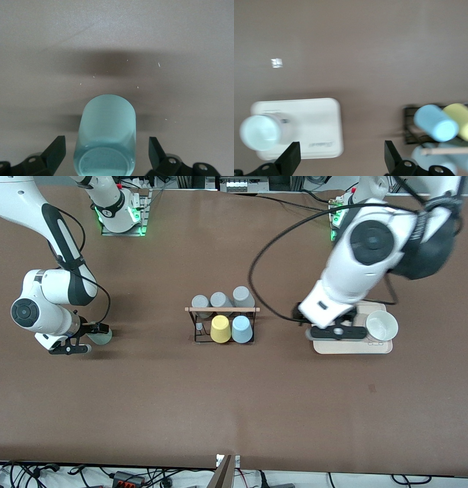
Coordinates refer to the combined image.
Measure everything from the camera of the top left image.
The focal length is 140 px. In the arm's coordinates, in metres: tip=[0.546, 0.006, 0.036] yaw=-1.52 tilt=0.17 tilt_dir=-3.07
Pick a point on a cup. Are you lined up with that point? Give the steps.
Cup: at (108, 125)
Going straight down, the gripper lands at: (108, 140)
Offset right in the image ≈ 0.002 m
Offset up in the image ≈ 0.032 m
Image right, in the arm's axes = (cos(yaw), sin(yaw)) = (cos(-1.52), sin(-1.52)) = (0.051, -0.999)
Image up, in the arm's axes = (-sin(yaw), cos(yaw)) = (0.999, 0.051)
Move = offset right · image right + offset up · image up = 0.002 · (0.051, -0.999) + 0.032 · (0.999, 0.051) = (0.032, 0.000) m
Goal = tip + move = (0.546, 0.006) + (0.032, 0.000) = (0.578, 0.006) m
Length of the move = √(0.032² + 0.000²) = 0.032 m
Lined up (within 0.02 m)? 0.032 ≥ 0.02, so no
